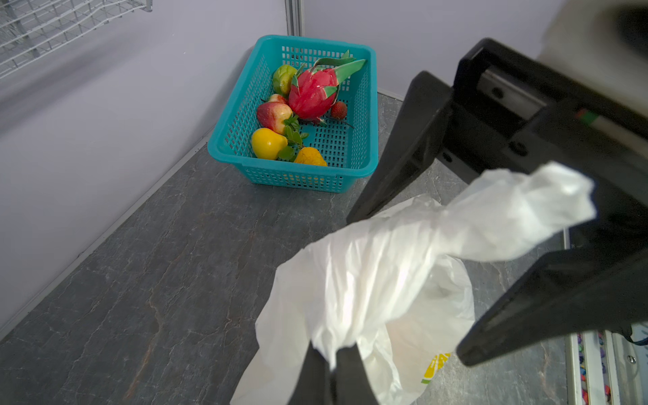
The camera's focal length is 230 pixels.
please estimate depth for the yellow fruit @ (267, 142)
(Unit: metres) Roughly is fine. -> About 0.43 m
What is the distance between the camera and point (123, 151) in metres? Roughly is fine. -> About 0.38 m
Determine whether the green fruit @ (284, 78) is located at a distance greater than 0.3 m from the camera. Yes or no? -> Yes
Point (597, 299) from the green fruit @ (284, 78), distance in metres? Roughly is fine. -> About 0.54 m
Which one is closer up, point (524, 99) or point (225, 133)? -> Point (524, 99)
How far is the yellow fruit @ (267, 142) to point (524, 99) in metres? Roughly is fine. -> About 0.39 m
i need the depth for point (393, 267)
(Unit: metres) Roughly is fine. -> About 0.08 m
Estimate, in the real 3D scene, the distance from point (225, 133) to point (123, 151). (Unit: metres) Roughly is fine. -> About 0.18 m
